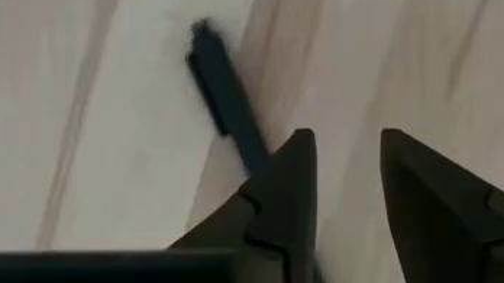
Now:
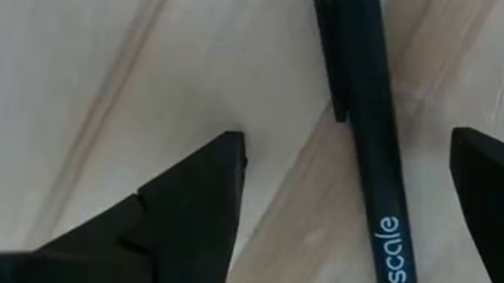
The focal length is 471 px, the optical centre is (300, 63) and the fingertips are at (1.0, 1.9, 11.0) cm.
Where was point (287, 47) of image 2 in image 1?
[178, 94]
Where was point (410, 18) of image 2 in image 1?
[258, 57]
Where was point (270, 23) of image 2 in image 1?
[163, 81]
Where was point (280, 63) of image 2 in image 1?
[176, 106]
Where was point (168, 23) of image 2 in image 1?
[99, 89]
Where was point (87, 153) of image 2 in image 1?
[67, 173]
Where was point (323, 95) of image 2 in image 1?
[210, 121]
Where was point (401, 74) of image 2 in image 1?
[261, 96]
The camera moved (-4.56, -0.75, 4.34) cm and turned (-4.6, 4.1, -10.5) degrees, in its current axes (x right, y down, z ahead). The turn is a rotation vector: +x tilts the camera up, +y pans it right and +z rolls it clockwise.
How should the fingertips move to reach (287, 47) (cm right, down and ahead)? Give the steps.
Match in image 1: (178, 94)
Lens distortion: small
Corrected for the turn = (178, 94) rotated by (4.6, -4.1, 10.5) degrees = (141, 30)
Parallax in x = 141 − 287 = -146 px
Pixels from centre = 141 − 300 = -159 px
Depth = (focal length × move right − pixels from centre × move ahead) / parallax = (471 × (-4.56) − (-159) × 4.34) / (-146) = (-2147.76 − (-690.06)) / (-146) = -1457.7 / (-146) = 10.0 cm
Right of the camera = (x − centre x) × depth / focal length = (287 − 300) × 10.0 / 471 = -0.3 cm
Down from the camera = (y − centre y) × depth / focal length = (47 − 63) × 10.0 / 471 = -0.3 cm
From the fingertips = (right, down, depth) − fingertips = (-0.3, -0.3, 10.0) − (1.0, 1.9, 11.0) = (-1.3, -2.2, -1.0) cm
Between the fingers? no
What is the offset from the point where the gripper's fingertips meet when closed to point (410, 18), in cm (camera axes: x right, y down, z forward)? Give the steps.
Match in image 1: (258, 57)
Lens distortion: small
Corrected for the turn = (258, 57) rotated by (4.6, -4.1, 10.5) degrees = (229, 8)
Parallax in x = 229 − 410 = -181 px
Pixels from centre = 229 − 300 = -71 px
Depth = (focal length × move right − pixels from centre × move ahead) / parallax = (471 × (-4.56) − (-71) × 4.34) / (-181) = (-2147.76 − (-308.14)) / (-181) = -1839.62 / (-181) = 10.2 cm
Right of the camera = (x − centre x) × depth / focal length = (410 − 300) × 10.2 / 471 = 2.4 cm
Down from the camera = (y − centre y) × depth / focal length = (18 − 63) × 10.2 / 471 = -1.0 cm
From the fingertips = (right, down, depth) − fingertips = (2.4, -1.0, 10.2) − (1.0, 1.9, 11.0) = (1.4, -2.9, -0.8) cm
Between the fingers? no
